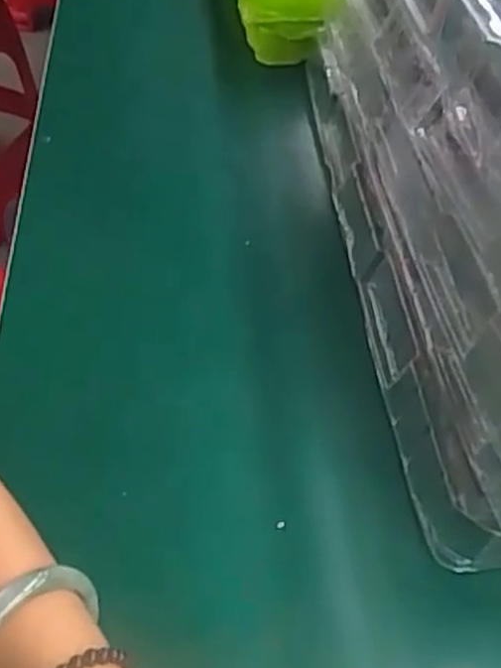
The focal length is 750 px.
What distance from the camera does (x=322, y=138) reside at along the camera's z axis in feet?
1.958

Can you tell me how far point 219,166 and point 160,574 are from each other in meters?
0.322

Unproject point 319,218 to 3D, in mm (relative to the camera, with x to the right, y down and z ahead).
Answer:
(49, -84, 546)

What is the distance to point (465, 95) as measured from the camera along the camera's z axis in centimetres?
32.2

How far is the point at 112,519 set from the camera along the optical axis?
1.564 feet

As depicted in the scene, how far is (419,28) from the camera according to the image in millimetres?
370

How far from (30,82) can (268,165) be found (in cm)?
128.2

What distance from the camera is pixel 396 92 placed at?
0.400 metres

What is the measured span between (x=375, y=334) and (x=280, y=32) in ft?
1.046

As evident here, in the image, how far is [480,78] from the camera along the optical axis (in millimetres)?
312

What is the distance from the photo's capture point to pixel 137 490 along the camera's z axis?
47.5cm

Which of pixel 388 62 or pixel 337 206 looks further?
pixel 337 206

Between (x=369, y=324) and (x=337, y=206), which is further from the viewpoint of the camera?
(x=337, y=206)

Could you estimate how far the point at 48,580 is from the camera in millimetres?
303

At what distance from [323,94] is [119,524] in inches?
14.46

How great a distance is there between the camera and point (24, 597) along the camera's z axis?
29.5cm

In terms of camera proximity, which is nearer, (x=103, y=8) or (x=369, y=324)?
(x=369, y=324)

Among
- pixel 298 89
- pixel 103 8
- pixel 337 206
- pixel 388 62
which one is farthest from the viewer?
pixel 103 8

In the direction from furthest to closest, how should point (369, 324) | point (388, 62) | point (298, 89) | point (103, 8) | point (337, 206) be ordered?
point (103, 8) → point (298, 89) → point (337, 206) → point (369, 324) → point (388, 62)

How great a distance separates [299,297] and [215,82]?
27.0cm

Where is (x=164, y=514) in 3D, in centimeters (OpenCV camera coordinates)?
(-5.6, 11.4, 47.4)

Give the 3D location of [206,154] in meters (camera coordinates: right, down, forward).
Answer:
(-0.038, -0.151, 0.621)

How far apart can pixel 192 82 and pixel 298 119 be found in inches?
4.81
